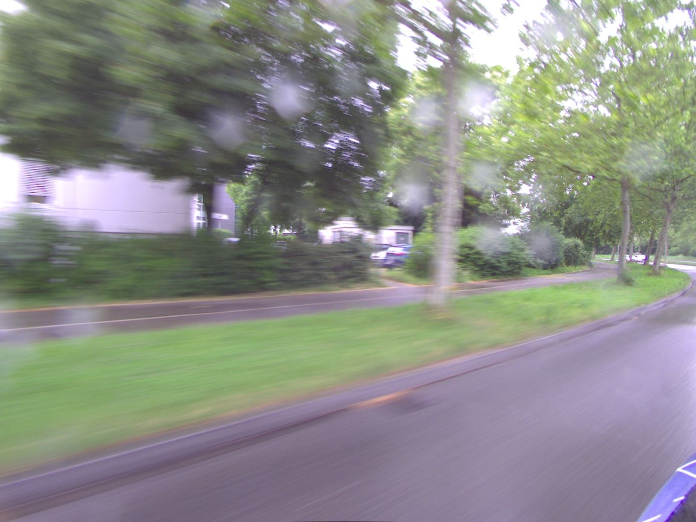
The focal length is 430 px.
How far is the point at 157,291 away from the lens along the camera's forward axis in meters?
11.6

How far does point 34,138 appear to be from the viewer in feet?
43.0

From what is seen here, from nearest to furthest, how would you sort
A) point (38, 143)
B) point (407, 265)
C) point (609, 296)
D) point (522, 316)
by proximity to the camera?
point (522, 316) → point (38, 143) → point (609, 296) → point (407, 265)

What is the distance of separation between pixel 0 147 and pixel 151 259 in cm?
453

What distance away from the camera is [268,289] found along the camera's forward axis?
14.0 m

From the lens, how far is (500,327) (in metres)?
8.07

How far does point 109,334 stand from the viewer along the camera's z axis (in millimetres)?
6459

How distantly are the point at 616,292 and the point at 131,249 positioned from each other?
1508 centimetres

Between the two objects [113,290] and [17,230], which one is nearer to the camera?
[17,230]

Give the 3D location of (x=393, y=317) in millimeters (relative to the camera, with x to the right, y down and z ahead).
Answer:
(941, 1116, 8930)

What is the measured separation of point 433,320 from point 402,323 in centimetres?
63

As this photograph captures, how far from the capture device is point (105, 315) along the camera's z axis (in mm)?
8770

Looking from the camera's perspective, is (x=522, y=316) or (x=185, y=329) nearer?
(x=185, y=329)

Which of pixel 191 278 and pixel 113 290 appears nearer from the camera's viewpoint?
pixel 113 290

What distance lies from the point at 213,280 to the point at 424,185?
737 cm

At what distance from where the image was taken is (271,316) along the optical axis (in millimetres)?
9423

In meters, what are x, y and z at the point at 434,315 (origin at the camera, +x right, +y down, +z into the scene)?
(1.73, 1.05, 8.67)

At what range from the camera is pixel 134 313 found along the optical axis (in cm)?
907

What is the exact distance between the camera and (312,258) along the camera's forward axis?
1513 cm

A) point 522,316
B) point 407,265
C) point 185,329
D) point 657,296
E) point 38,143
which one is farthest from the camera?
point 407,265

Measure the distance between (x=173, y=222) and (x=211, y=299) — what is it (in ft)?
34.0

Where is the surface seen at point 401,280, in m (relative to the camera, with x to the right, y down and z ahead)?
(2.33, 0.83, 18.73)

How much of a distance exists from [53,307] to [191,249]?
3.81 m
